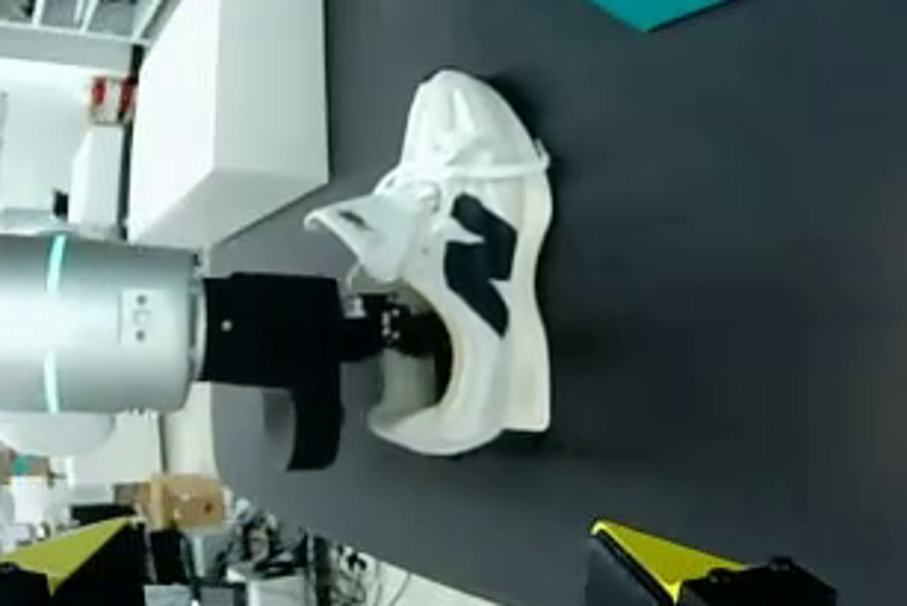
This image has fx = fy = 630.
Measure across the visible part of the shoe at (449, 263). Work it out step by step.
Physical span ≈ 23.6 cm
Edge pixels: (408, 129), (502, 431)
Span in pixels = sqrt((502 - 408)^2 + (431 - 129)^2) = 316 px
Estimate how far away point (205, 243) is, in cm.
98.0
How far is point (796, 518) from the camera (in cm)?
27.5
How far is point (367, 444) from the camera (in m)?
0.626
